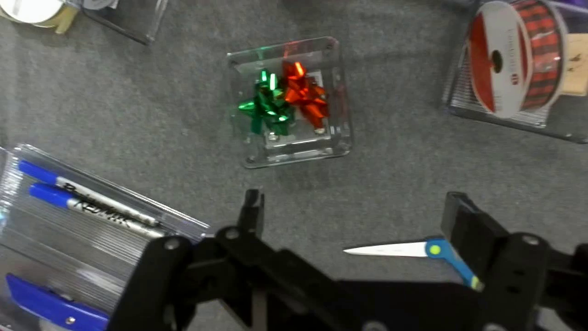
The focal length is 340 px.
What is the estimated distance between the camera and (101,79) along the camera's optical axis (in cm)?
37.4

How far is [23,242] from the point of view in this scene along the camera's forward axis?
392mm

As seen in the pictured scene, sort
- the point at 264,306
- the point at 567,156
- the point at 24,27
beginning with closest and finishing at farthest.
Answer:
the point at 264,306 → the point at 567,156 → the point at 24,27

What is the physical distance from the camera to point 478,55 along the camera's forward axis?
12.49 inches

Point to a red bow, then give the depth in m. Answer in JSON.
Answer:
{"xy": [307, 96], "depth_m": 0.303}

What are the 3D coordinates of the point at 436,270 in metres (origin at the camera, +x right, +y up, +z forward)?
(0.155, -0.113, 0.368)

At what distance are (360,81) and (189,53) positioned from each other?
0.185m

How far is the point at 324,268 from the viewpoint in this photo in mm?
379

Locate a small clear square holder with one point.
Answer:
[345, 137]

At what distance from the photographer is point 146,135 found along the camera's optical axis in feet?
1.239

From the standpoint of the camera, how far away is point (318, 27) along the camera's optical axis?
350 millimetres

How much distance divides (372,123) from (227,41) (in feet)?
0.582

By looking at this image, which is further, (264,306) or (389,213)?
(389,213)

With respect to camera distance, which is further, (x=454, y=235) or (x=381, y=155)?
(x=381, y=155)

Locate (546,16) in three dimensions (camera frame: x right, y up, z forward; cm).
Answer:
(18.4, 11.0, 24.6)

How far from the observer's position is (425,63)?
346mm

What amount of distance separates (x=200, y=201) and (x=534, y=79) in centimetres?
33.1

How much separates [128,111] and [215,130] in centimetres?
10.0

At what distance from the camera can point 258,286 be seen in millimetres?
94

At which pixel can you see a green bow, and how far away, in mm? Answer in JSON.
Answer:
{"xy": [268, 108], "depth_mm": 309}
